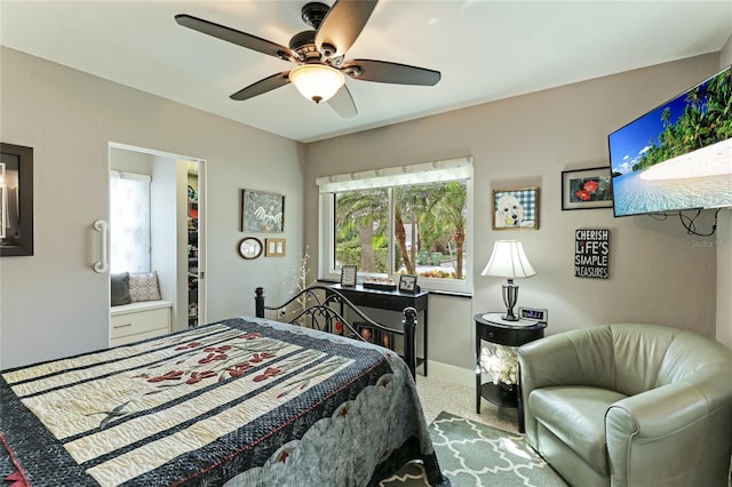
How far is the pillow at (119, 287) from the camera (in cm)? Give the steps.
Endpoints: (118, 273), (121, 305)
Actual size ≈ 34.4 cm
Size in pixels = sqrt((121 - 118)^2 + (305 - 273)^2) = 32 px
Focal length ≈ 340 px
Depth = focal length * actual size / size in pixels = 340 * 34.4 / 32 = 365.5 cm
